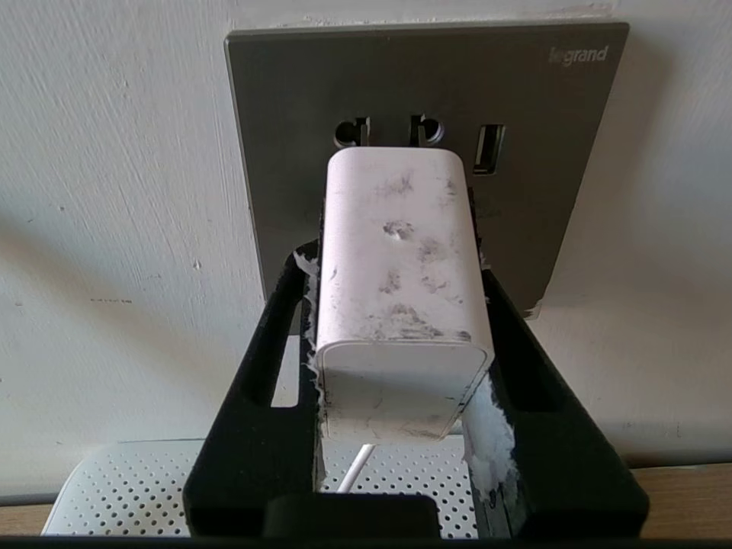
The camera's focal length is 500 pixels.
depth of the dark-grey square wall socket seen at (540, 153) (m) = 0.124
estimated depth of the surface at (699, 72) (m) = 0.124
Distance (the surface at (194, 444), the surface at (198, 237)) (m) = 0.102
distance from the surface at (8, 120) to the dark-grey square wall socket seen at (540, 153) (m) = 0.131
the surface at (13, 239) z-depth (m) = 0.138
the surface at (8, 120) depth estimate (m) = 0.117
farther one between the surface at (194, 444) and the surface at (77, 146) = surface at (194, 444)
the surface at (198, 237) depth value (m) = 0.142
